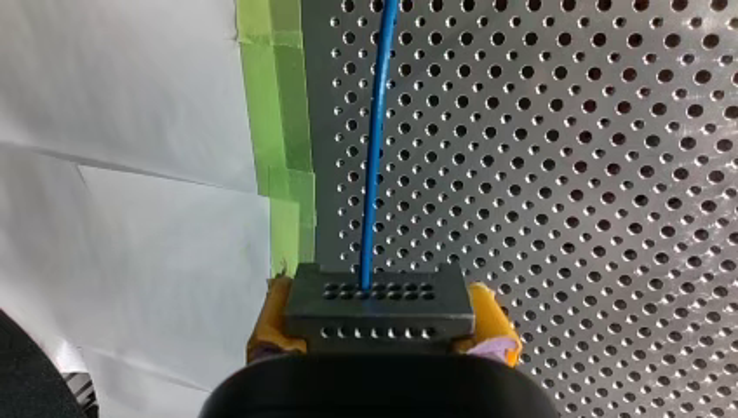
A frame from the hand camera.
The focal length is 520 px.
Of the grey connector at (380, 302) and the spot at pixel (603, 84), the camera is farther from the spot at pixel (603, 84).
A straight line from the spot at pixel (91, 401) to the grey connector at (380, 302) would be 69 centimetres long.
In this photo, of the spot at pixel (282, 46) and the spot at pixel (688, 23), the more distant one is the spot at pixel (282, 46).
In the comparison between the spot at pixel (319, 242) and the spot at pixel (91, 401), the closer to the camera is the spot at pixel (319, 242).
